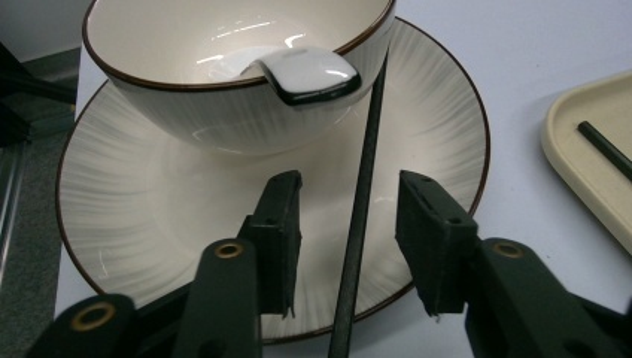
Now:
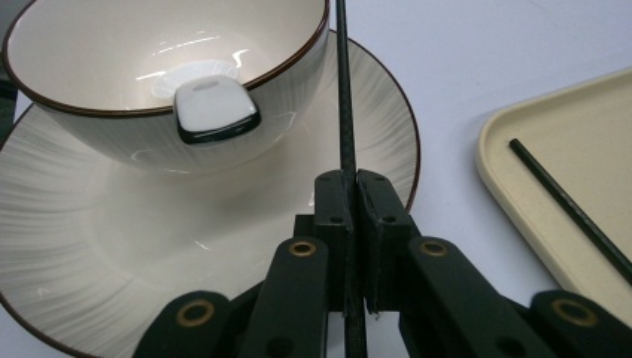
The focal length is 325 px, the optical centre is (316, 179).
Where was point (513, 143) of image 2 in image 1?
[582, 126]
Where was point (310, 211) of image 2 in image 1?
hidden
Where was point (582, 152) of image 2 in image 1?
out of view
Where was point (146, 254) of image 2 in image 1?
[207, 236]
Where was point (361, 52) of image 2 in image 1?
[418, 34]
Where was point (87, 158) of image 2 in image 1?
[145, 144]
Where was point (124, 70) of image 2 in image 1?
[183, 55]
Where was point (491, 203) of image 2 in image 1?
[560, 189]
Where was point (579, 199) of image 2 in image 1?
out of view
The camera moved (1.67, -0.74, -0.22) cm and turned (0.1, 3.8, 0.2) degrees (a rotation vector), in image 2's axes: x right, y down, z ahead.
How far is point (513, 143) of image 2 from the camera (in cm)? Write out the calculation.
In image 1: (582, 126)
Lens distortion: small
Without the rotation = (582, 126) rotated by (-0.1, -3.8, -0.2) degrees = (548, 128)
Shift in x = 548 - 513 = 35 px
Pixels from centre = 548 - 316 = 232 px
Depth = (focal length * move right - pixels from centre * move ahead) / shift = (325 * 1.67 - 232 * (-0.22)) / 35 = (542.75 - (-51.04)) / 35 = 593.79 / 35 = 17.0 cm
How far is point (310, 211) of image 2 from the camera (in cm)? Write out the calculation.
In image 1: hidden, so can't triangulate
Depth ~ 15.0 cm
